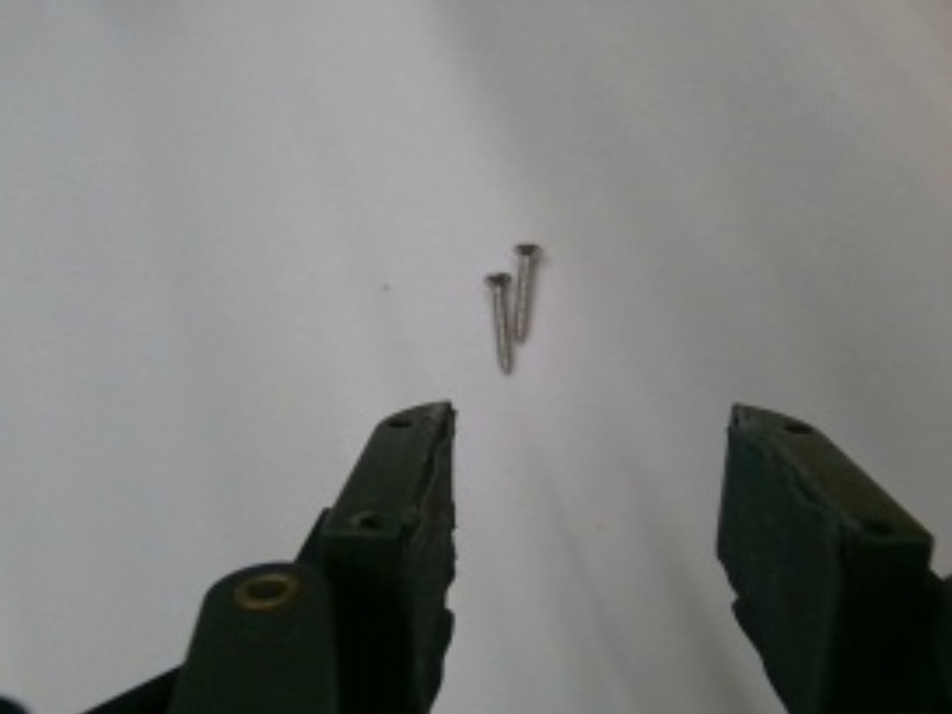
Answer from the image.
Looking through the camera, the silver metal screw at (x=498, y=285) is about 7.3 in away.
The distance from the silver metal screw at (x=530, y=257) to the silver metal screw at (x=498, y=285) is 0.4 in.
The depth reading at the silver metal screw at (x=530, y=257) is 7.4 in.
